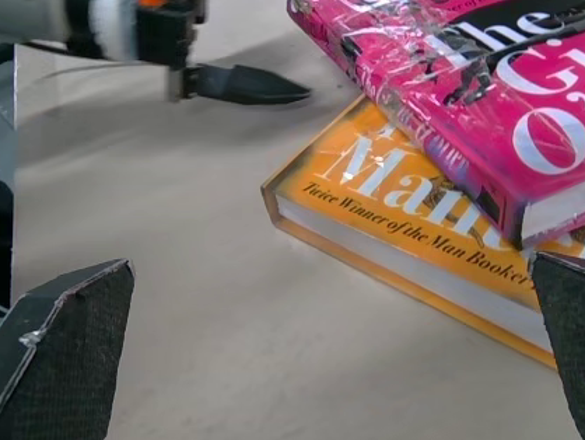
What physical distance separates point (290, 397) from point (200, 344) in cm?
5.0

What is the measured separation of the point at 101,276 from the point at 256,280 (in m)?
0.183

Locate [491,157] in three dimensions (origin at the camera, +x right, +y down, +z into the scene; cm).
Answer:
(8.1, -2.5, 22.5)

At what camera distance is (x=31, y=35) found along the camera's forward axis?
1.032 feet

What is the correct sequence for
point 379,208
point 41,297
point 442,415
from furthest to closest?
point 379,208, point 442,415, point 41,297

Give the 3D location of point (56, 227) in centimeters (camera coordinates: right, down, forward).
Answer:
(-13.7, 0.5, 31.8)

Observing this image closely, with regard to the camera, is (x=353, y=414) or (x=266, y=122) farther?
(x=266, y=122)

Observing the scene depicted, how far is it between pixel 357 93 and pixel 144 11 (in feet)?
0.459

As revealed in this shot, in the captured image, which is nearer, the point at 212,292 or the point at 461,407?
the point at 461,407

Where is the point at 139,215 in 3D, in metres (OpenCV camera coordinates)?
(-0.087, -0.003, 0.312)

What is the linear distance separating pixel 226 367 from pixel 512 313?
0.120 metres

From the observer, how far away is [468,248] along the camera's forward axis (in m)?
0.230

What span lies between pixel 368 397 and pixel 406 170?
0.107m

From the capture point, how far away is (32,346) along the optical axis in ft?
0.217

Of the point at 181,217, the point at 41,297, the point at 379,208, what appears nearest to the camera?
the point at 41,297

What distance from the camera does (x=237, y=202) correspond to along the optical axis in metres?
0.307

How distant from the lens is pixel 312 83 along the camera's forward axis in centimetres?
36.9

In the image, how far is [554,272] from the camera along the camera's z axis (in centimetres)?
9.4

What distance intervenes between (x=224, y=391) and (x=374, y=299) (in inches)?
3.04

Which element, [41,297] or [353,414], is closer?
[41,297]

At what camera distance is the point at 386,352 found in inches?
9.15

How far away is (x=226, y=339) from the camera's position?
249 mm

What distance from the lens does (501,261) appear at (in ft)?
0.731
